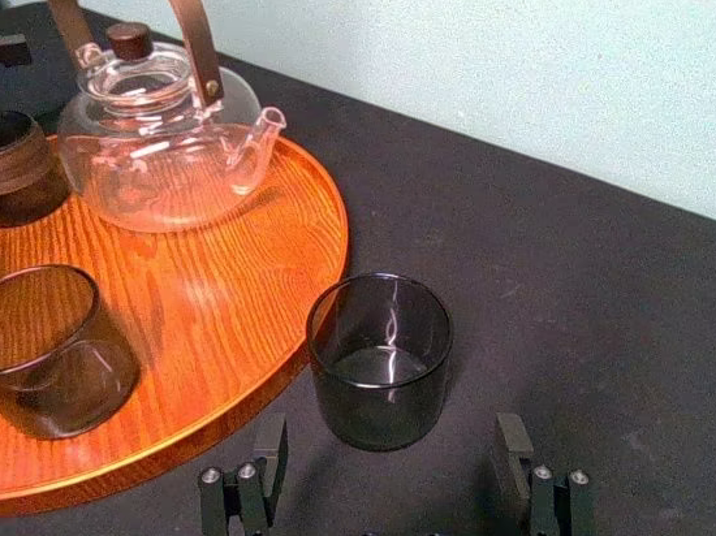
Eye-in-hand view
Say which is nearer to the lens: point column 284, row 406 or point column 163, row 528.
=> point column 163, row 528
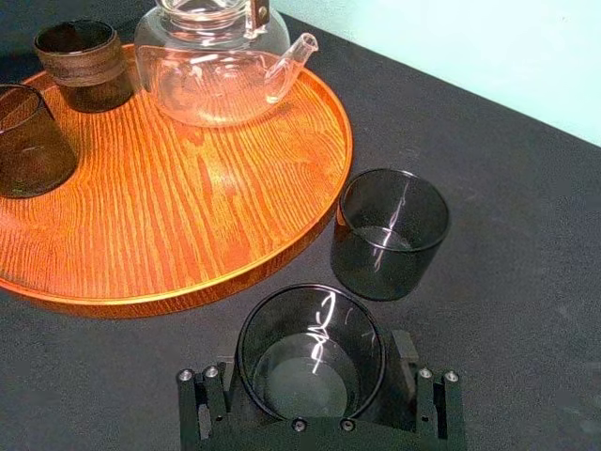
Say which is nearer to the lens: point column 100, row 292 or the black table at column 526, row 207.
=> point column 100, row 292
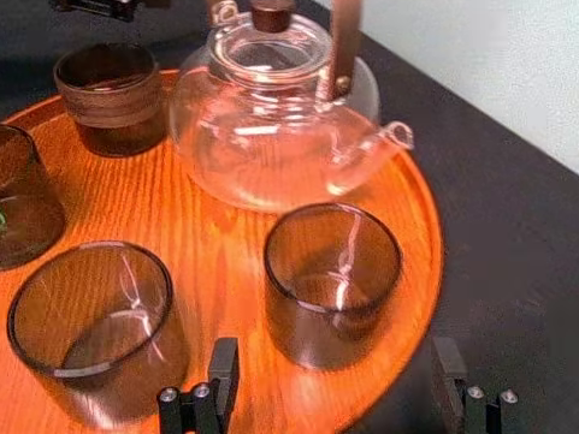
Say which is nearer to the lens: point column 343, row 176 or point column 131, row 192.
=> point column 343, row 176
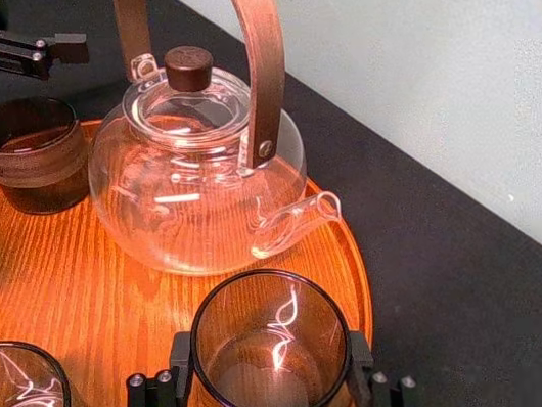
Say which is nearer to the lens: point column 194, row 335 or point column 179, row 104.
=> point column 194, row 335
